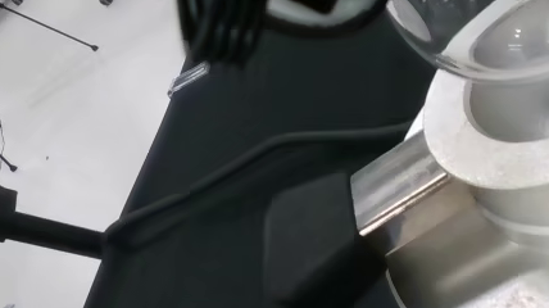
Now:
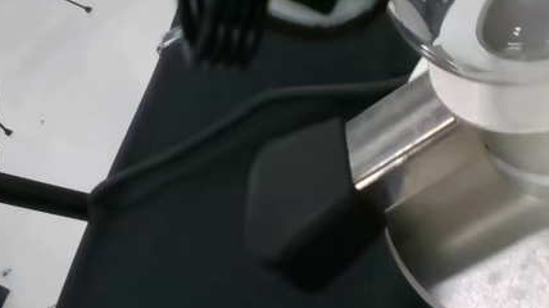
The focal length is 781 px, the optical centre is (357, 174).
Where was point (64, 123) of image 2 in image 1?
[69, 160]
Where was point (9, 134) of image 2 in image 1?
[14, 170]
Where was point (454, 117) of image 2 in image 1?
[446, 173]
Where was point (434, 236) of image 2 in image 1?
[429, 278]
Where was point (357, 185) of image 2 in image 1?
[361, 231]
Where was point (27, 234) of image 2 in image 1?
[31, 270]
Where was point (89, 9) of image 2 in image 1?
[95, 48]
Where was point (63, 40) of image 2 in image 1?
[69, 77]
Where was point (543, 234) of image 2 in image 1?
[524, 276]
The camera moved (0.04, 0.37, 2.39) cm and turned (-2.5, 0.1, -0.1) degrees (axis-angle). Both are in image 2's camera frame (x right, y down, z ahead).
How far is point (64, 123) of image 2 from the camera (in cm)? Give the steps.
Match in image 1: (69, 160)
Lens distortion: small
Without the rotation = (69, 160) rotated by (2.5, -0.1, 0.1) degrees = (67, 125)
Parallax in x = 67 - 64 = 3 px, too small to triangulate
Depth ≈ 296.6 cm
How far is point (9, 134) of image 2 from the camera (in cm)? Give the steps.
Match in image 1: (14, 170)
Lens distortion: small
Without the rotation = (14, 170) rotated by (2.5, -0.1, 0.1) degrees = (12, 135)
Parallax in x = 12 - 9 = 3 px, too small to triangulate
Depth ≈ 326.3 cm
